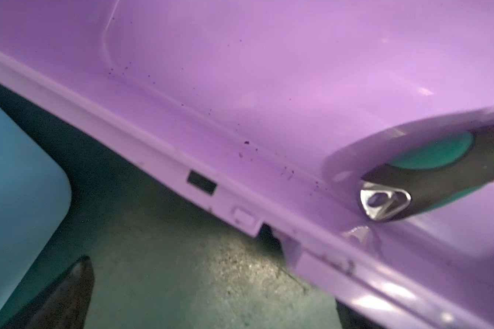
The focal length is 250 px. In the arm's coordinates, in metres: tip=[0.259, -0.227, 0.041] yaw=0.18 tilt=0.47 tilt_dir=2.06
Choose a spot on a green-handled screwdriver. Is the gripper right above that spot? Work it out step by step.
Green-handled screwdriver: at (436, 164)
Spot straight below the gripper: (222, 238)
Error right in the image ≈ 0.085 m
Error up in the image ≈ 0.039 m
Image right, in the arm's axes = (cos(yaw), sin(yaw)) = (cos(0.18), sin(0.18)) = (0.984, 0.179)
Image up, in the arm's axes = (-sin(yaw), cos(yaw)) = (-0.179, 0.984)
Move = error right × image right + error up × image up = 0.085 × (0.984, 0.179) + 0.039 × (-0.179, 0.984) = (0.077, 0.054) m
Goal = tip + move = (0.259, -0.227) + (0.077, 0.054) = (0.336, -0.173) m
Length of the move = √(0.077² + 0.054²) = 0.094 m
Lined up (within 0.02 m)? 0.094 ≥ 0.02, so no
